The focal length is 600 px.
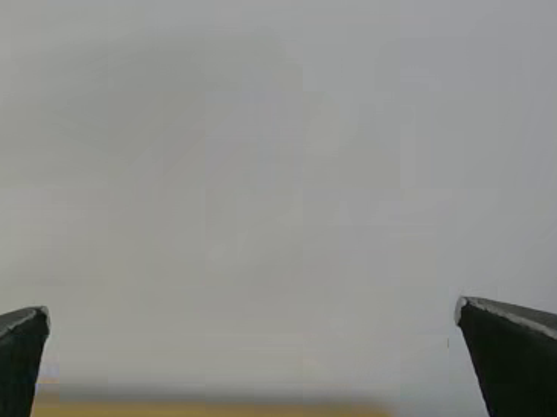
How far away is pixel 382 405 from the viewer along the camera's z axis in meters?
0.275

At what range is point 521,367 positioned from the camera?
85 millimetres

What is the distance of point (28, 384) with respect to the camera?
0.273 ft

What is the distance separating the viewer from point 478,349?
0.321ft

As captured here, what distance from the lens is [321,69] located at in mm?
172

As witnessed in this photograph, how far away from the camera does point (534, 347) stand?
8.3 cm
